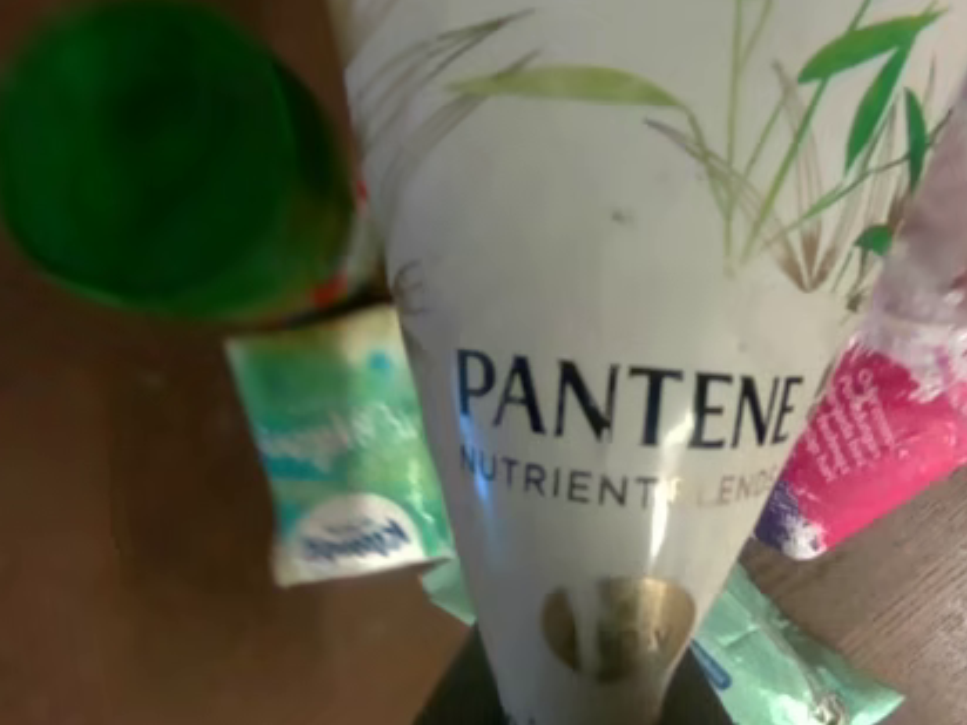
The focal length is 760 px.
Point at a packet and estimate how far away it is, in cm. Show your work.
Pixel: (320, 374)
Edges: (313, 325), (366, 573)
Size in the image = √((366 − 313)² + (573 − 325)²) = 254 px
Physical size ≈ 7.2 cm
Distance from the camera = focal length × physical size ÷ size in the image = 760 × 7.2 ÷ 254 = 21.5 cm
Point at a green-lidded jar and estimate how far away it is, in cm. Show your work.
Pixel: (167, 174)
Edges: (151, 311), (190, 3)
Size in the image = √((190 − 151)² + (311 − 3)²) = 310 px
Physical size ≈ 6.3 cm
Distance from the camera = focal length × physical size ÷ size in the image = 760 × 6.3 ÷ 310 = 15.4 cm
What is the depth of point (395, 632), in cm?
24.5
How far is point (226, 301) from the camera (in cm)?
16.9
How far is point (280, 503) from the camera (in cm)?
21.3
